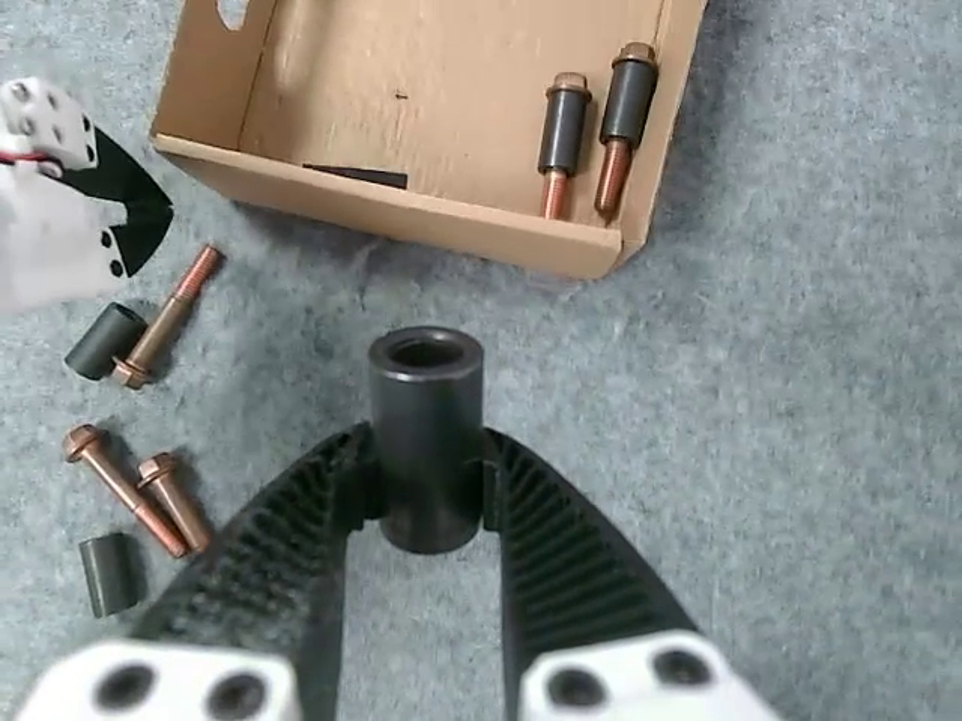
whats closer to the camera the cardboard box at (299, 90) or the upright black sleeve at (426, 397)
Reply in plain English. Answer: Out of the cardboard box at (299, 90) and the upright black sleeve at (426, 397), closest to the camera is the upright black sleeve.
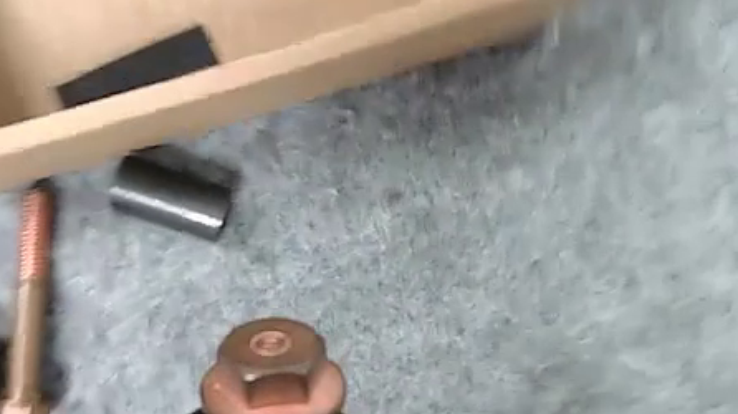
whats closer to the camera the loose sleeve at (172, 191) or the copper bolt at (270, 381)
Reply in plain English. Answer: Out of the loose sleeve at (172, 191) and the copper bolt at (270, 381), closest to the camera is the copper bolt.
